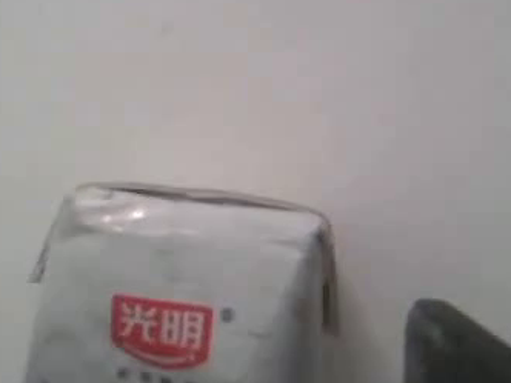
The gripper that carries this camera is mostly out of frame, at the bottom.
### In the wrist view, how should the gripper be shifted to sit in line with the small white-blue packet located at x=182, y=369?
Move 0.0 cm to the right and 0.3 cm up to align with the small white-blue packet located at x=182, y=369.

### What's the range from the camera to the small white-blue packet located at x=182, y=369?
The camera is 11.8 cm from the small white-blue packet located at x=182, y=369.

